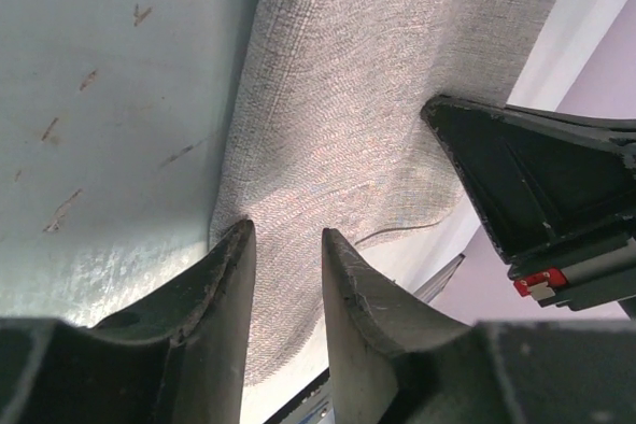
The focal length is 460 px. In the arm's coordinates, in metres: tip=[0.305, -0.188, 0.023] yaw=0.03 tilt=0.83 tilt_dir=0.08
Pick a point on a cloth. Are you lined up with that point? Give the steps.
Cloth: at (405, 5)
Spot straight below the gripper: (260, 220)
Offset right in the picture ≈ 0.067 m
Offset up in the picture ≈ 0.050 m
Picture right, in the arm's axes = (cos(yaw), sin(yaw)) = (cos(0.03), sin(0.03)) = (1.000, 0.030)
Picture up, in the arm's axes = (-sin(yaw), cos(yaw)) = (-0.030, 1.000)
Move = offset right × picture right + offset up × picture up = 0.067 × (1.000, 0.030) + 0.050 × (-0.030, 1.000) = (0.066, 0.052) m
Goal = tip + move = (0.305, -0.188) + (0.066, 0.052) = (0.371, -0.136) m
Distance to move = √(0.066² + 0.052²) = 0.084 m
Lined up (within 0.02 m)? 0.084 ≥ 0.02, so no
